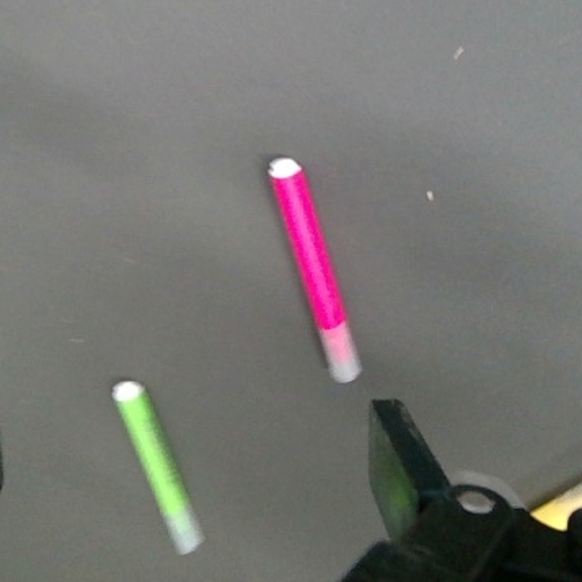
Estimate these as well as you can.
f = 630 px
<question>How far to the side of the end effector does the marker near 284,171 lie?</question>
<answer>0.039 metres right</answer>
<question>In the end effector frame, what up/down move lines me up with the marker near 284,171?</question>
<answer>0.065 metres up</answer>
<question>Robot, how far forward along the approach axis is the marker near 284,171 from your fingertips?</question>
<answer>around 0.162 metres</answer>
